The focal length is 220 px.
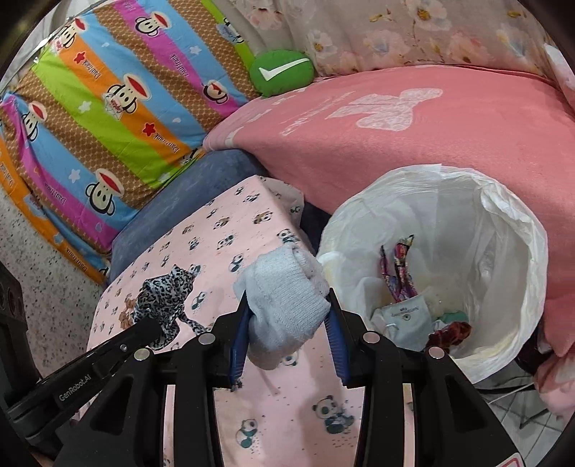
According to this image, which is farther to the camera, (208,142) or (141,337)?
(208,142)

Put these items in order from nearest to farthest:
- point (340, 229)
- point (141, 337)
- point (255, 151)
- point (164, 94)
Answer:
1. point (141, 337)
2. point (340, 229)
3. point (255, 151)
4. point (164, 94)

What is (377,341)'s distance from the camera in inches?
2.92

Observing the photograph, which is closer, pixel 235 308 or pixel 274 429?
pixel 274 429

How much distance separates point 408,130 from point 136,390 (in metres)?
0.401

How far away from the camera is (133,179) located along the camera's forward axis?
32.58 inches

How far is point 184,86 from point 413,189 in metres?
1.091

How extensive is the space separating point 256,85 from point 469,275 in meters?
1.293

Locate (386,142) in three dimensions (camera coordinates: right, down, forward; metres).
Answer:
(0.151, -0.154, 0.299)

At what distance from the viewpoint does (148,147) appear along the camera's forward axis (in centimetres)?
81.2

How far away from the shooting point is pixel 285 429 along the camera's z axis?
0.141 metres

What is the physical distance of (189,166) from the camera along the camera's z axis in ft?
3.336

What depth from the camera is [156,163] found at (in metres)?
0.877

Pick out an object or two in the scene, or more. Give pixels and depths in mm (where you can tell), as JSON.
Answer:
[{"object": "white liner", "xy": [503, 229]}, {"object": "pale grey sock", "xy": [284, 302], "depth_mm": 98}, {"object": "striped monkey-print pillow", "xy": [119, 100]}, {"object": "green plush", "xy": [284, 71], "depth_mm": 932}]

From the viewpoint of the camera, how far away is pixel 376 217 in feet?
0.934

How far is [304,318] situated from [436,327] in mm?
299

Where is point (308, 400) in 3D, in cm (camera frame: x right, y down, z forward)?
(1.6, 13.4, 15.4)

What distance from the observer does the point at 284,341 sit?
93 mm
